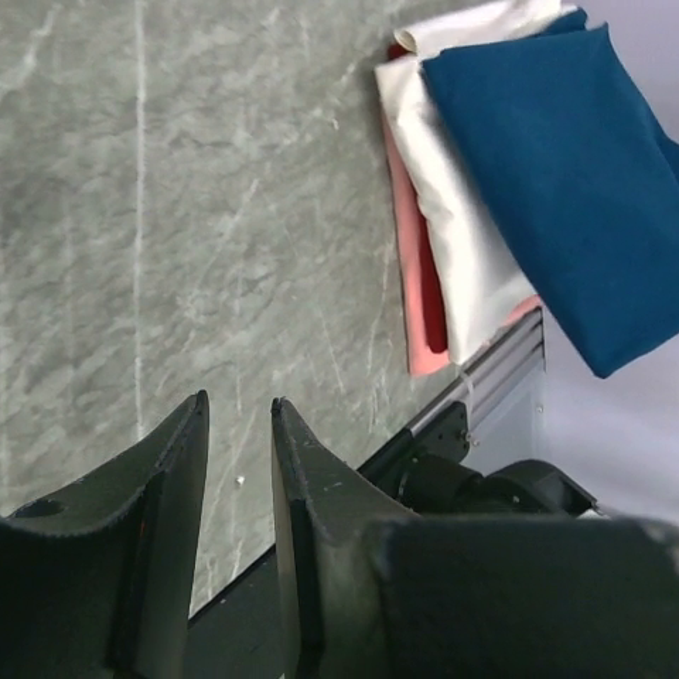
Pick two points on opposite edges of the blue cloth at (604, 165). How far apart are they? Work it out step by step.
True size ≈ 13.4 cm
Opposite edges: (499, 229), (663, 130)
Size in pixels = √((663 - 499)² + (229 - 130)²) = 192 px
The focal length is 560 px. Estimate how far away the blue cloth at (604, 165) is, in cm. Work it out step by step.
Depth = focal length · true size / size in pixels = 560 · 13.4 / 192 = 39.1 cm
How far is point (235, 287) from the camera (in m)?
0.363
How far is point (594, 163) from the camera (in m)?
0.369
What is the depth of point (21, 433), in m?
0.289
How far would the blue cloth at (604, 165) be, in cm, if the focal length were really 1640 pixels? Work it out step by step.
Depth = focal length · true size / size in pixels = 1640 · 13.4 / 192 = 114.5 cm
